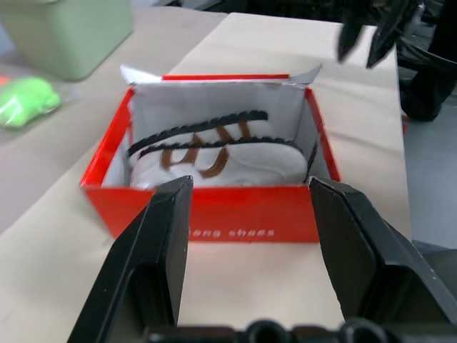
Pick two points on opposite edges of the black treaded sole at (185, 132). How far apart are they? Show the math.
Real size ~ 14.8 cm
Edges: (129, 148), (264, 111)
Size in the image = sqrt((264 - 129)**2 + (148 - 111)**2) = 140 px
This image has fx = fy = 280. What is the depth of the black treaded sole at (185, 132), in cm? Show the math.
Distance = focal length * real size / size in the image = 280 * 14.8 / 140 = 29.6 cm
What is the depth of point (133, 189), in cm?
20.8
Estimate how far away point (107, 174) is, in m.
0.241
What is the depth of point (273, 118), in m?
0.320
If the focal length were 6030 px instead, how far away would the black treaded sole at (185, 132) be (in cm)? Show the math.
Distance = focal length * real size / size in the image = 6030 * 14.8 / 140 = 637.5 cm
